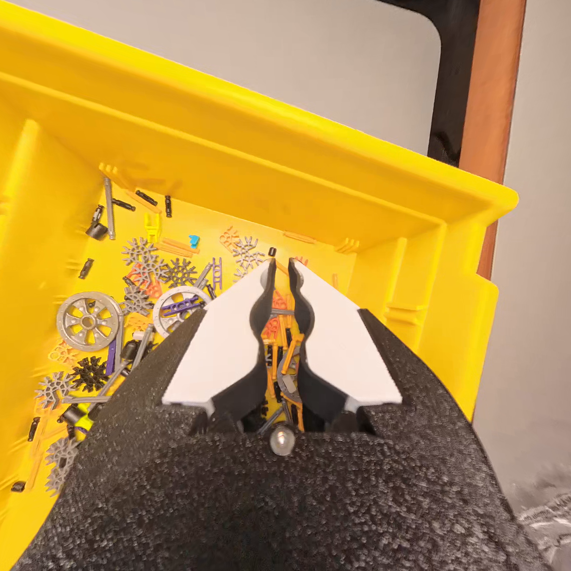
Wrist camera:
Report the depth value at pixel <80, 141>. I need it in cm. ~12.1 centimetres
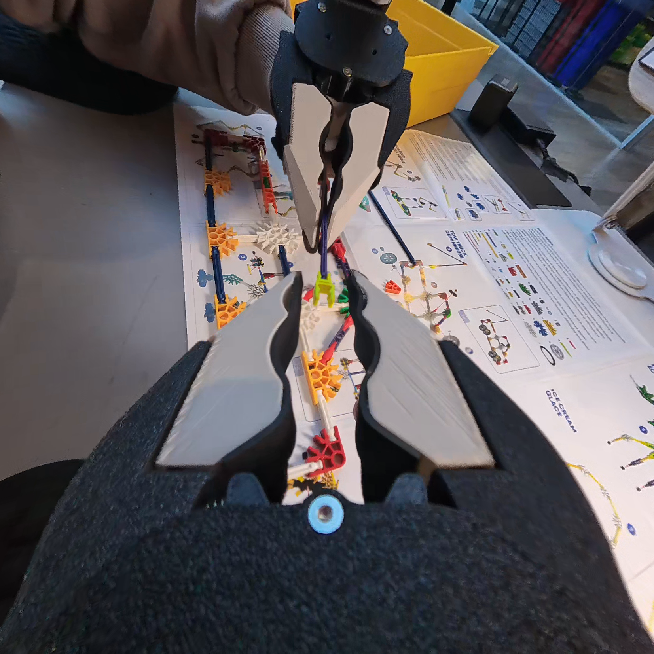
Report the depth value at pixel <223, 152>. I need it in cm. ~32.0 centimetres
